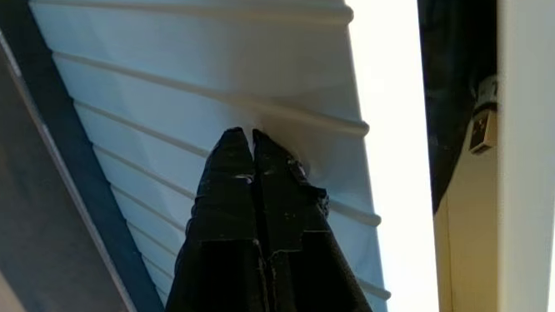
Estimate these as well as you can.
What's the z-distance of pixel <89, 289> from the camera?
Answer:
The camera is 21.6 inches from pixel <89, 289>.
Need to know how much deeper pixel <95, 296> is than pixel <27, 162>.
Answer:
Close to 3.2 inches.
distance pixel <7, 175> and pixel <51, 231>
Answer:
Roughly 2.9 inches.
How distant is pixel <29, 161> from pixel <89, 289>?
Answer:
Just about 6.2 inches.
Give the depth of pixel <51, 231> relative to the camera.
Answer:
It's 19.9 inches away.
Depth reading at pixel <29, 161>?
Answer:
About 18.8 inches.
Would you say pixel <7, 175> lies more than 10 inches from where the camera is? Yes or no?
Answer:
yes
Is pixel <27, 140> in excess of 13 inches from the lens? Yes or no?
Answer:
yes
